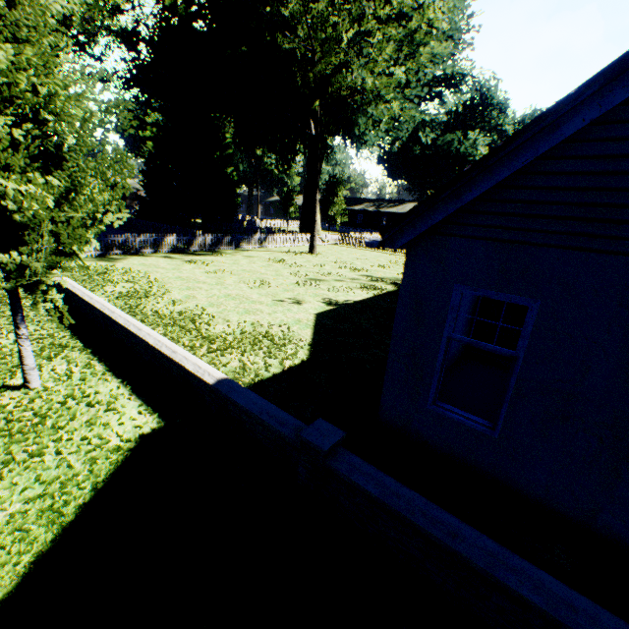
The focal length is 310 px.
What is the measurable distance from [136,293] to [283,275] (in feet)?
25.6

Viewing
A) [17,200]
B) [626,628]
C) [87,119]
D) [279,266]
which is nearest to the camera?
[626,628]

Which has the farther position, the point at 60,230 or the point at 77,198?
the point at 77,198

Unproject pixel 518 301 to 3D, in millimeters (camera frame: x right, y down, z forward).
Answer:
(2624, -171, 4047)

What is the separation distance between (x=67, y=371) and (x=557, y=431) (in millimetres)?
8889

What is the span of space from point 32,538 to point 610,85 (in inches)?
293

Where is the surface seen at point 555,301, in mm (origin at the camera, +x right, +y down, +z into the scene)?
(2916, -160, 3801)

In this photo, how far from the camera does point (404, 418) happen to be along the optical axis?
5.46 m

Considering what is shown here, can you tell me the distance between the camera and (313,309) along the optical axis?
12.4 metres

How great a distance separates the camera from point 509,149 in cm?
340

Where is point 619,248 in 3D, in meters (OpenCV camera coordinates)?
(3.26, -0.71, 3.36)

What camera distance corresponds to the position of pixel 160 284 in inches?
554

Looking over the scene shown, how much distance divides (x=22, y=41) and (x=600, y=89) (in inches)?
319

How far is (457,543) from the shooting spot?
119 inches

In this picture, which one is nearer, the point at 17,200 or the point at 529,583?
the point at 529,583

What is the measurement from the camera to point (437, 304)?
4711mm

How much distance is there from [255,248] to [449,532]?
1080 inches

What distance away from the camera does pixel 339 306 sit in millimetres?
13086

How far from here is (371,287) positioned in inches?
657

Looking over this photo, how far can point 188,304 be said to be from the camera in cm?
1174

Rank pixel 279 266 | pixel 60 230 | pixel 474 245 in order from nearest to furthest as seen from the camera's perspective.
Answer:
pixel 474 245, pixel 60 230, pixel 279 266

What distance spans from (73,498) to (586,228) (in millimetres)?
6911

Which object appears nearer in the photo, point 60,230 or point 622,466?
point 622,466
